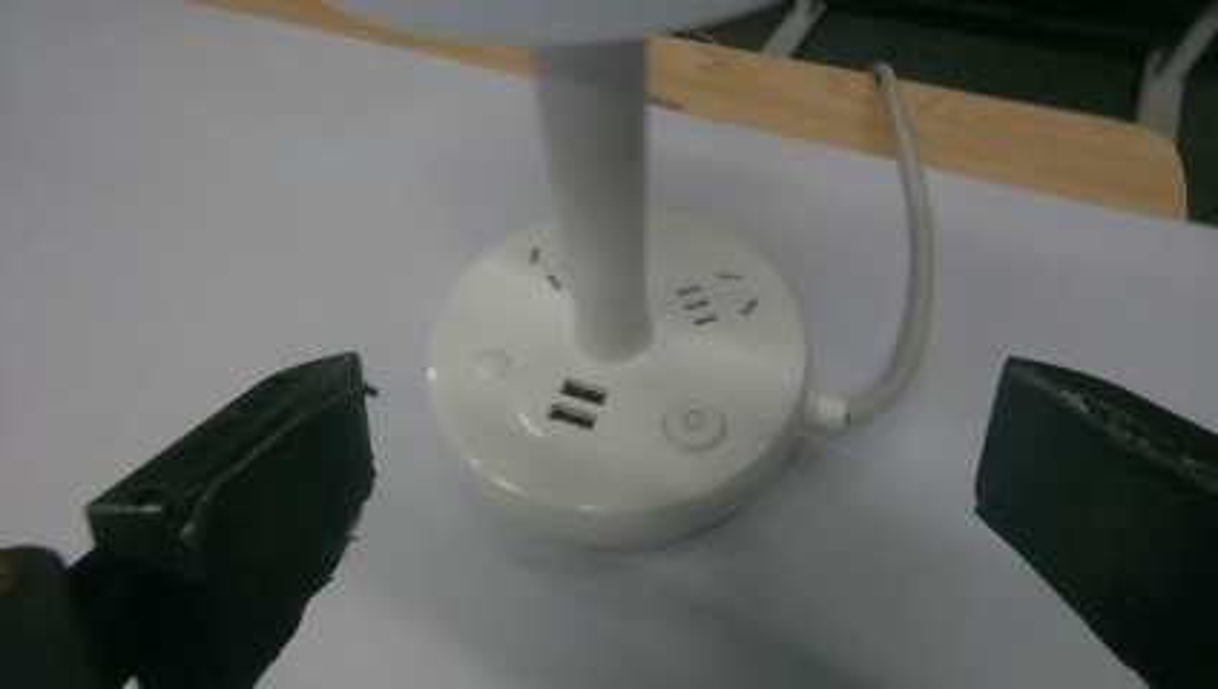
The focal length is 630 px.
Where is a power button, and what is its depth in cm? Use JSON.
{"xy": [693, 426], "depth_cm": 17.1}
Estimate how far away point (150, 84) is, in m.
0.349
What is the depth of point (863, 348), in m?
0.219
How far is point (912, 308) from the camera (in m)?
0.223
